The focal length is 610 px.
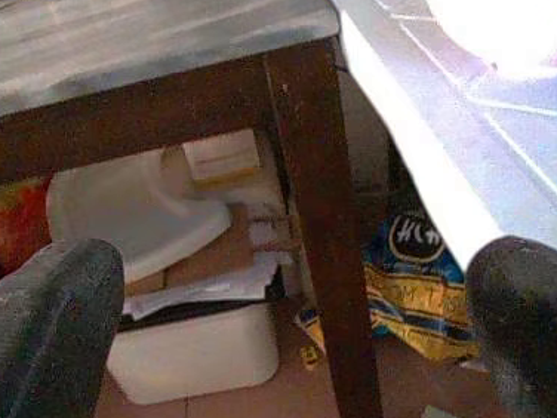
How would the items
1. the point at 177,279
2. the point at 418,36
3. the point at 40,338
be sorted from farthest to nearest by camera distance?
the point at 177,279 > the point at 418,36 > the point at 40,338

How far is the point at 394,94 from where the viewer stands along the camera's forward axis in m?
0.343

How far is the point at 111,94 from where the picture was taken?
49.2 cm

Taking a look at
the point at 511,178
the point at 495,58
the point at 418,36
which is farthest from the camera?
the point at 418,36

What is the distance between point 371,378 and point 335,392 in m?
0.049

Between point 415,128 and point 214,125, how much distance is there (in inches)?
10.06

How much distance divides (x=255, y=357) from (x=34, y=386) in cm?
93.3

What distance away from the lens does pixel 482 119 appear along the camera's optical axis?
0.954 ft

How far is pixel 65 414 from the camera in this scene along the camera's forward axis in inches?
2.84

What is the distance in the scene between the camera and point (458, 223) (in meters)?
0.252

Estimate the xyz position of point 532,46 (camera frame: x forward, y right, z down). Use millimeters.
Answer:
(287, 118, -75)

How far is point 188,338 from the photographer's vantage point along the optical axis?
3.011 feet

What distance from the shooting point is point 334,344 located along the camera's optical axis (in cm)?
72.2

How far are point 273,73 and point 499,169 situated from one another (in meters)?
0.285

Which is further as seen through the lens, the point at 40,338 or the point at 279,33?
the point at 279,33

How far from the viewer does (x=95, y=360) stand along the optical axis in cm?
8.5

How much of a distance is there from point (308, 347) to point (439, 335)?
289 mm

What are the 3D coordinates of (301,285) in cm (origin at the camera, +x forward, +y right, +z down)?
(95.4, 3.5, 12.2)

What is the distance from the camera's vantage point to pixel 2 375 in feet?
0.199

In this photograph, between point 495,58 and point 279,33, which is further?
point 279,33

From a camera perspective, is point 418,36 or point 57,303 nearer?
point 57,303

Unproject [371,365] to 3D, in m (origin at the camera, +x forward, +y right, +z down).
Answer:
(0.751, 0.115, 0.197)

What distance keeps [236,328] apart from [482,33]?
69.5 centimetres
